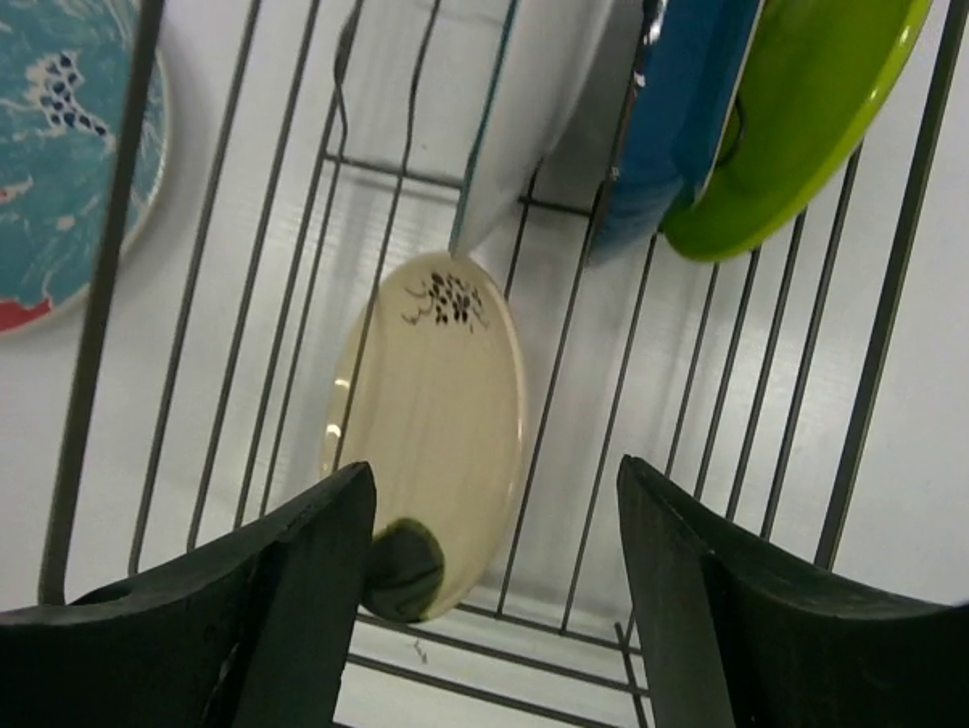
Pushing the rack @ 480,628 to the white plate @ 552,36 moves it, in depth from the camera, closer
The rack @ 480,628 is the target; the vertical direction the white plate @ 552,36 needs to travel in the image is down.
Along the camera's depth axis, the rack @ 480,628 relative to the lime green plate @ 828,57 is farther.
Horizontal side of the fingertips where the rack @ 480,628 appears: left
From the camera's view, relative to the rack @ 480,628, the lime green plate @ 828,57 is on the right.
To reach the white plate @ 552,36, the lime green plate @ 828,57 would have to move horizontally in the image, toward the left.
